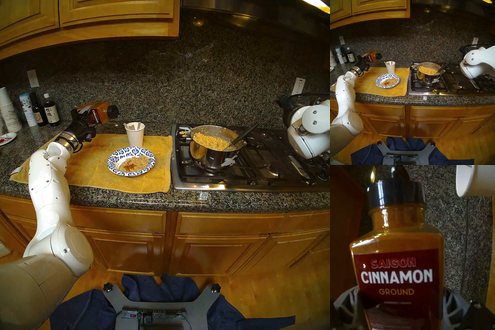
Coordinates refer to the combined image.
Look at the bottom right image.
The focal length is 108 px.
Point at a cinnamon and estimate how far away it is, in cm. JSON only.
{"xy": [398, 254], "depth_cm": 7.9}
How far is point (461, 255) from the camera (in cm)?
39.3
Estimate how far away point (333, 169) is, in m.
0.285
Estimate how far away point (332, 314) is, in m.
0.064
